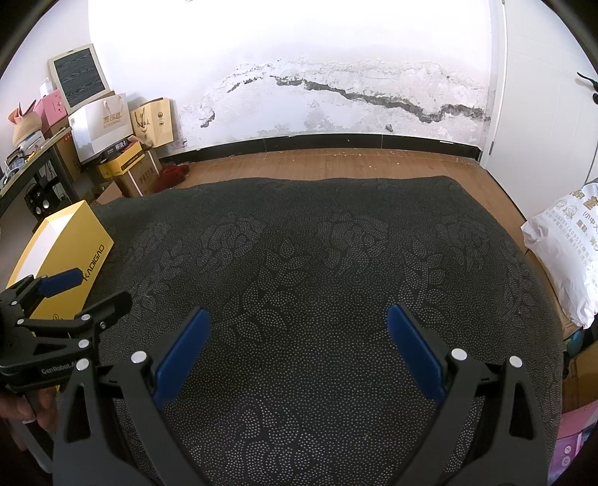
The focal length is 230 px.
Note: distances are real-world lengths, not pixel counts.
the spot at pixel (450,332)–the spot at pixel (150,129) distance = 69.4 in
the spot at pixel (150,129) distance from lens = 45.7 in
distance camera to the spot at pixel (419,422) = 5.0 in
